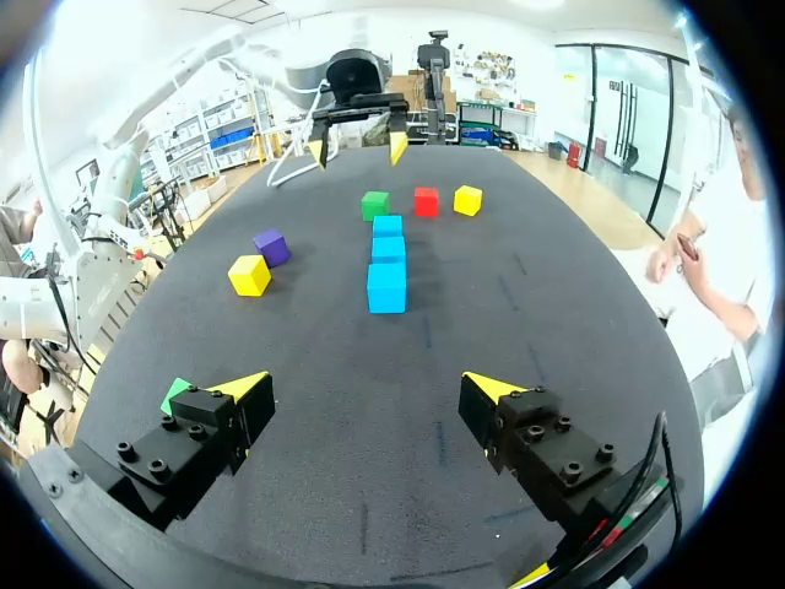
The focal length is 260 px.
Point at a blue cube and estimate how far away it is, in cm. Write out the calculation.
Position in the image: (385, 276)
Edge pixels: (386, 264), (386, 313)
Size in pixels = 313 − 264 = 49 px
Actual size ≈ 4.1 cm
Depth = focal length × actual size / size in pixels = 260 × 4.1 / 49 = 21.8 cm
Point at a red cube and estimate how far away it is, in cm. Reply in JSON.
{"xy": [426, 196], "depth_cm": 31.8}
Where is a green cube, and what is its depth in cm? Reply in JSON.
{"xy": [374, 201], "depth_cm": 31.5}
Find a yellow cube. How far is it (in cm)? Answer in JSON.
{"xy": [249, 275], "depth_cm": 22.6}
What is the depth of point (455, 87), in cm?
312.4
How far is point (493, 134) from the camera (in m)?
3.367
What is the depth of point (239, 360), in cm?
18.9
